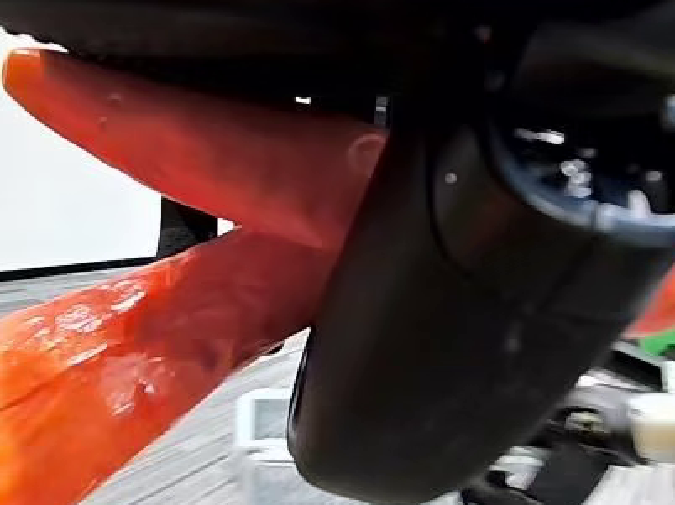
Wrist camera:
How far away does point (390, 91) sit from the point where this was shot? -> 70mm
does point (395, 252) exceed 36mm in distance from the camera
Write 1 for yes and 0 for no. -> 1
Check: point (146, 178) nearer than 50mm to camera? Write 1 for yes and 0 for no. -> 0
how about point (173, 192), is it farther than 50mm from the camera
Write 1 for yes and 0 for no. -> 1
So how far away from us is point (104, 418) in this picture? -> 75mm
